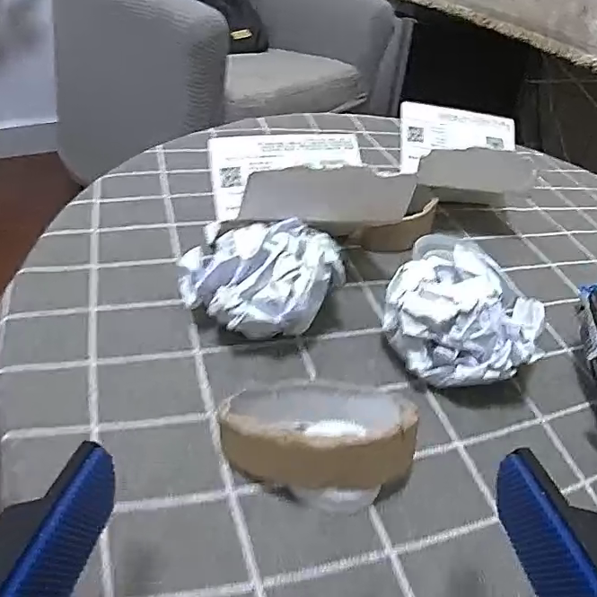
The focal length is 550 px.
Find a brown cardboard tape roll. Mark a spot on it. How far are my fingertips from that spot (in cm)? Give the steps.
Where the fingertips would meet: at (300, 445), depth ≈ 13.1 cm
Brown cardboard tape roll: at (318, 447), depth ≈ 15.0 cm
Forward = object depth − fingertip depth = 15.0 − 13.1 = 1.9 cm
Right of the fingertips ≈ 0.5 cm
Down from the fingertips ≈ 0.6 cm
Distance = √(forward² + right² + down²) = √(1.9² + 0.5² + 0.6²) = 2.1 cm
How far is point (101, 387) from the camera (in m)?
0.188
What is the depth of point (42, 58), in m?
1.374
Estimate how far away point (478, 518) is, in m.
0.161
